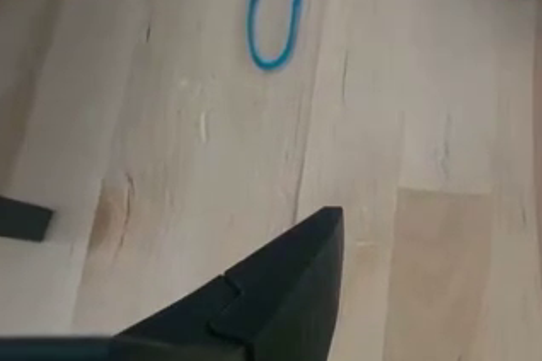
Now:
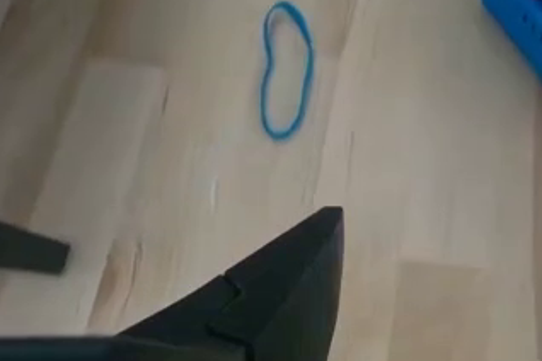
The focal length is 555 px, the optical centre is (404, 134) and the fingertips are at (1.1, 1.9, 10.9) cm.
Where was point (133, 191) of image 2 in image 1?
[122, 123]
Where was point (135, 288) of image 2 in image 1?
[130, 223]
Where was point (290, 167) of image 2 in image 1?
[282, 98]
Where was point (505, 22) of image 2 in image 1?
out of view
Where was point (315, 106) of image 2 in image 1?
[305, 34]
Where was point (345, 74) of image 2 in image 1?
[334, 0]
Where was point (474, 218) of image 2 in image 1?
[473, 142]
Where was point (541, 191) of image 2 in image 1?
[541, 113]
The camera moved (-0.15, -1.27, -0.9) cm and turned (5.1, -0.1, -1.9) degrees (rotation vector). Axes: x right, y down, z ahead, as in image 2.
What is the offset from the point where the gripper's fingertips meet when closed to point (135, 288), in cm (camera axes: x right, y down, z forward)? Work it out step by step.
Match in image 1: (130, 223)
Lens distortion: small
With the camera's turn undone = (130, 223) rotated by (-5.1, 0.1, 1.9) degrees = (123, 265)
Parallax in y = 265 − 288 = -23 px
Pixels from centre = 265 − 134 = 131 px
Depth = (focal length × move down − pixels from centre × move ahead) ÷ parallax = (555 × (-1.27) − 131 × (-0.9)) ÷ (-23) = (-704.85 − (-117.9)) ÷ (-23) = -586.95 ÷ (-23) = 25.5 cm
Right of the camera ≈ -12.5 cm
Down from the camera ≈ 7.2 cm
Offset = (right, down, depth) − fingertips = (-12.5, 7.2, 25.5) − (1.1, 1.9, 10.9) = (-13.6, 5.3, 14.6) cm
Would closing now pinch that exact spot? no
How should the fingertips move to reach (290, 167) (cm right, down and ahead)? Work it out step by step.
Match in image 1: (282, 98)
Lens distortion: small
With the camera's turn undone = (282, 98) rotated by (-5.1, 0.1, 1.9) degrees = (284, 143)
Parallax in y = 143 − 167 = -24 px
Pixels from centre = 143 − 134 = 9 px
Depth = (focal length × move down − pixels from centre × move ahead) ÷ parallax = (555 × (-1.27) − 9 × (-0.9)) ÷ (-24) = (-704.85 − (-8.1)) ÷ (-24) = -696.75 ÷ (-24) = 29.0 cm
Right of the camera = (x − centre x) × depth ÷ focal length = (290 − 404) × 29.0 ÷ 555 = -6.0 cm
Down from the camera = (y − centre y) × depth ÷ focal length = (167 − 134) × 29.0 ÷ 555 = 1.7 cm
Offset = (right, down, depth) − fingertips = (-6.0, 1.7, 29.0) − (1.1, 1.9, 10.9) = (-7.1, -0.2, 18.1) cm
Would closing now pinch that exact spot? no
